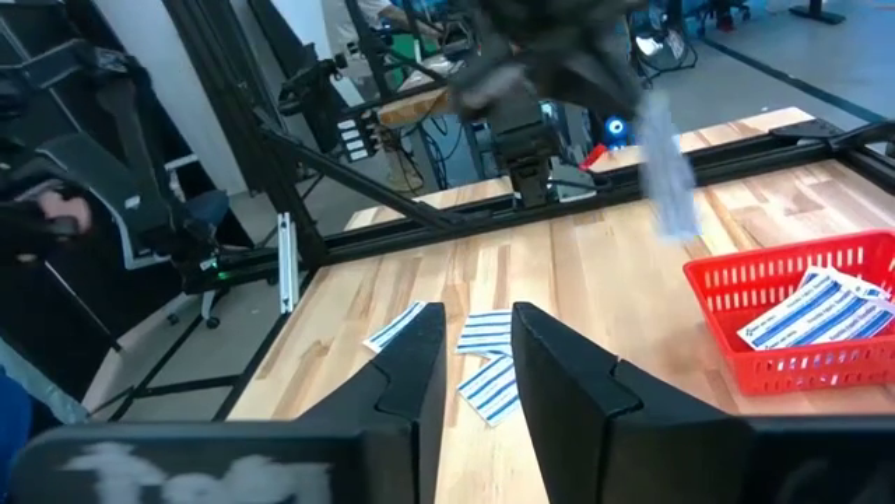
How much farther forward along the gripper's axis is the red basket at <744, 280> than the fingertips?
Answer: 26.1 centimetres
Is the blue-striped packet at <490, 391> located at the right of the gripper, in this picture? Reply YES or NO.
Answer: YES
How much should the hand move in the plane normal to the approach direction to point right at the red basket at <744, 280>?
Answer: 24.9 centimetres to the right / 10.8 centimetres down
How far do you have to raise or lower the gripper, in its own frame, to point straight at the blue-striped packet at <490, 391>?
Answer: 21.6 centimetres down
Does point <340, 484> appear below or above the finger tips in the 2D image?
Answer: below
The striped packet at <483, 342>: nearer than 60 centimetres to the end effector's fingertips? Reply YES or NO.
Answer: YES
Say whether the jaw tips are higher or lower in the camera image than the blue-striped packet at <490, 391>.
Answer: higher
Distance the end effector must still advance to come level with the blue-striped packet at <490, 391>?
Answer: 25.3 centimetres
